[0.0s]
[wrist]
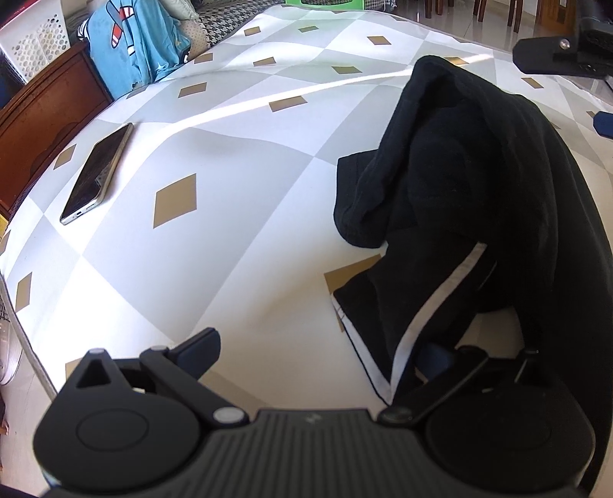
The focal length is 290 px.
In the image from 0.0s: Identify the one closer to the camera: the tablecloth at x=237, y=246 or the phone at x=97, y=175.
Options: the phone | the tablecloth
the tablecloth

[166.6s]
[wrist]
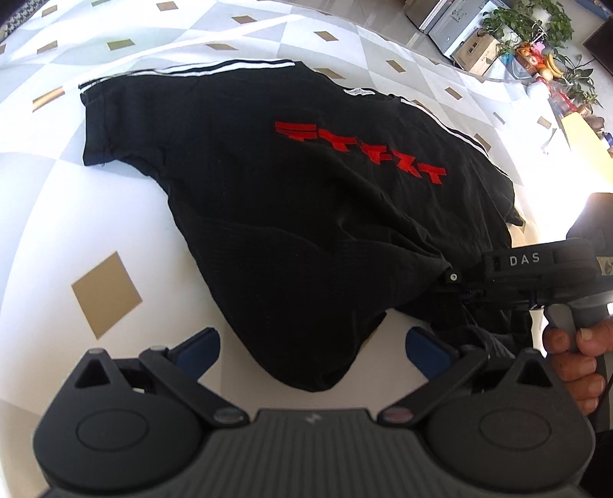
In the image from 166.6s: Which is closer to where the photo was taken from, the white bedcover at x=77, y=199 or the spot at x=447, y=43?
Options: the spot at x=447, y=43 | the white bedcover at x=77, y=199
the white bedcover at x=77, y=199

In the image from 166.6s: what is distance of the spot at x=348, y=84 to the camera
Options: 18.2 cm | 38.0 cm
38.0 cm

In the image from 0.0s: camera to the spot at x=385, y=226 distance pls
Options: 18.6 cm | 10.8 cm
18.6 cm

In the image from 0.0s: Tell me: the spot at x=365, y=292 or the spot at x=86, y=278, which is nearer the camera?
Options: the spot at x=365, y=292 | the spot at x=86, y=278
the spot at x=365, y=292

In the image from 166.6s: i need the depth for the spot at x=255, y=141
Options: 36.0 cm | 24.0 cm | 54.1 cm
24.0 cm

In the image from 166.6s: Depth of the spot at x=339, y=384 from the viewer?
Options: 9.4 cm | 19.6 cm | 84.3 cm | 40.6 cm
19.6 cm

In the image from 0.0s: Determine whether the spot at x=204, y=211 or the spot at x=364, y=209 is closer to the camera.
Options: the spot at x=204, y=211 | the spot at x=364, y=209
the spot at x=364, y=209

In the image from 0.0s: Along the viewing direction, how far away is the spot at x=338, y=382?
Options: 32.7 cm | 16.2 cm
16.2 cm

